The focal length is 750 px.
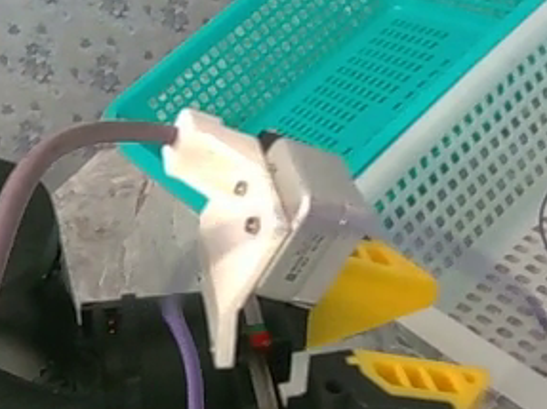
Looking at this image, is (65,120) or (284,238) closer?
(284,238)

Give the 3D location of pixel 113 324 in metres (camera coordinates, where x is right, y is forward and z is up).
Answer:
(-0.058, 0.267, -0.044)

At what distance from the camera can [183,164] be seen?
254 millimetres

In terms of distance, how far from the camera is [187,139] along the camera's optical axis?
9.85 inches

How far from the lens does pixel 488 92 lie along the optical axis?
490 mm

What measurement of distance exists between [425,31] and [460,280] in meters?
0.295

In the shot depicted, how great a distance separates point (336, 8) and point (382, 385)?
53.3 cm

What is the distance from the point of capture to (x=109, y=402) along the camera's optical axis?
0.257 meters

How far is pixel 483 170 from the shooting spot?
501 millimetres

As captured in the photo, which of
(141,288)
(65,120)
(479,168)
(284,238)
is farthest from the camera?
(65,120)

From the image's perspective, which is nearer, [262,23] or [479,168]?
[479,168]

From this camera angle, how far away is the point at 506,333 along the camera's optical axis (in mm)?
473

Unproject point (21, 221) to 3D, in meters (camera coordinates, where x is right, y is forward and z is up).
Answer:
(-0.072, 0.207, -0.005)

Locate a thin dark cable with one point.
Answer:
(193,383)

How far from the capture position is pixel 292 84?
0.721m

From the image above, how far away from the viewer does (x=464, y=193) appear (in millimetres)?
497

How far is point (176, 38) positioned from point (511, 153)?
49.7 cm

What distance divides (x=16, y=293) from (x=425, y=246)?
33.7cm
